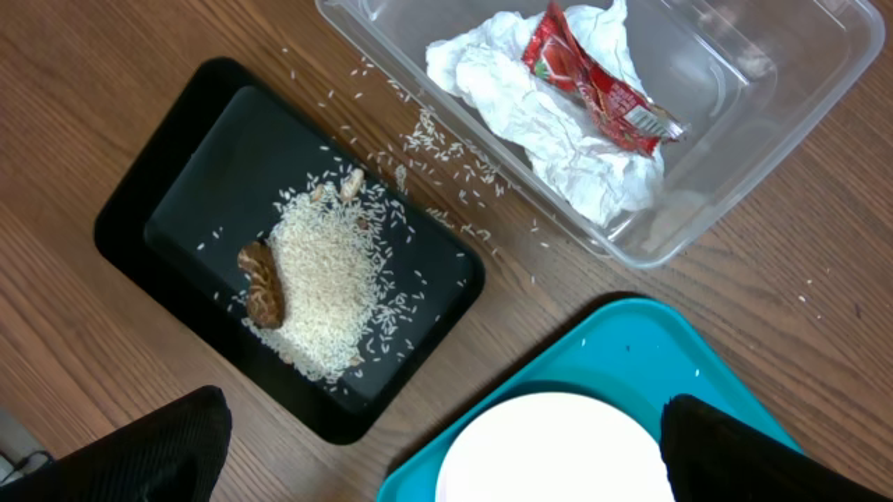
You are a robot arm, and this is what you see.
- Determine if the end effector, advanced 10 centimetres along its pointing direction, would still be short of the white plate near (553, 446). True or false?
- True
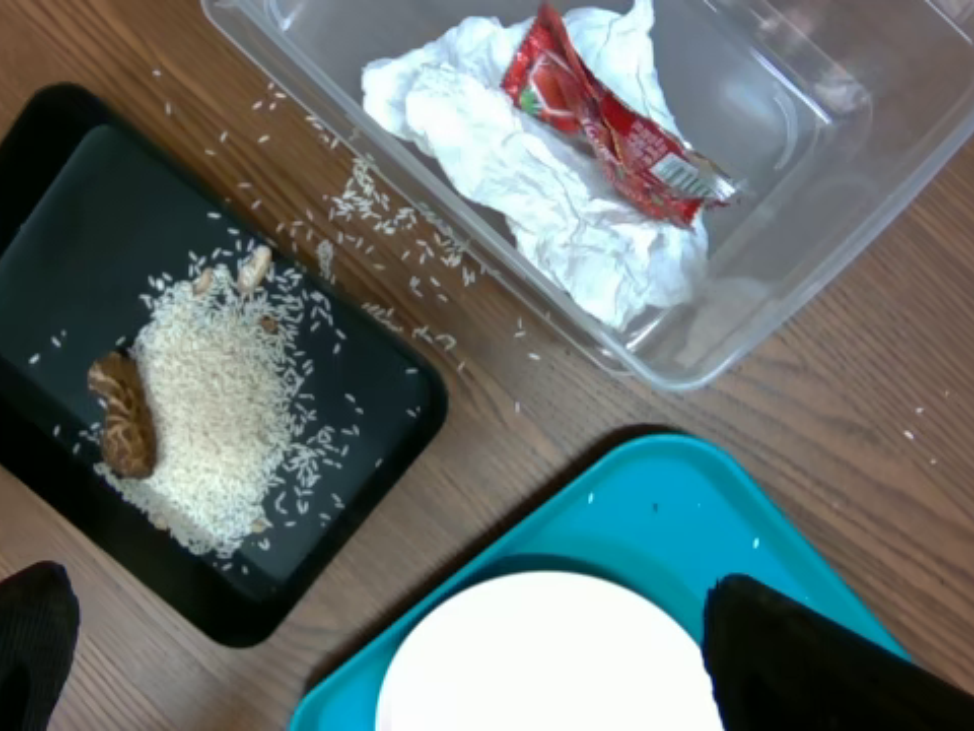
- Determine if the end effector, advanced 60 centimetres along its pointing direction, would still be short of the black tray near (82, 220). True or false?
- False
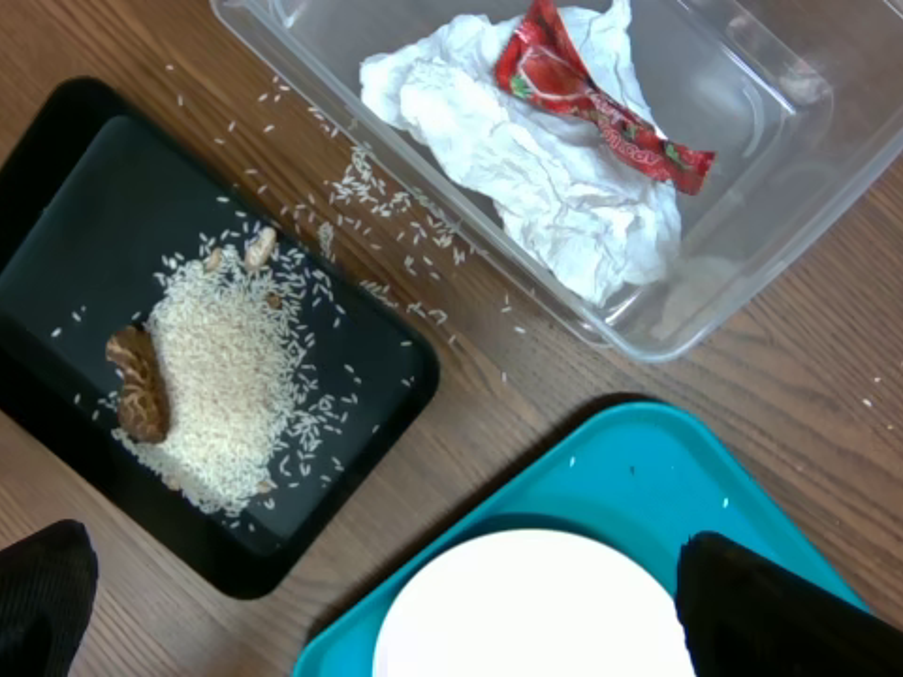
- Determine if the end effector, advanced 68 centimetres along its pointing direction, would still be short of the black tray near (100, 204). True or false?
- False
